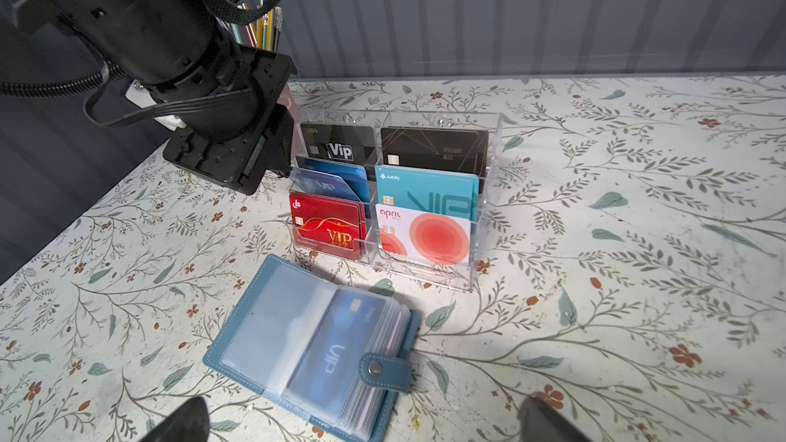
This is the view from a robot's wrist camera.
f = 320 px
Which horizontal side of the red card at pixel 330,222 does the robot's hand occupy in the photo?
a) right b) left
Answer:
a)
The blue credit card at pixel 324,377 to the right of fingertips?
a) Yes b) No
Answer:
b)
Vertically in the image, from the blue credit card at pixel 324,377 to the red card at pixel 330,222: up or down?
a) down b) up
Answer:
b)
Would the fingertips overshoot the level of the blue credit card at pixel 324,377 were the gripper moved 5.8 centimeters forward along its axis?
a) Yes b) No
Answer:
b)
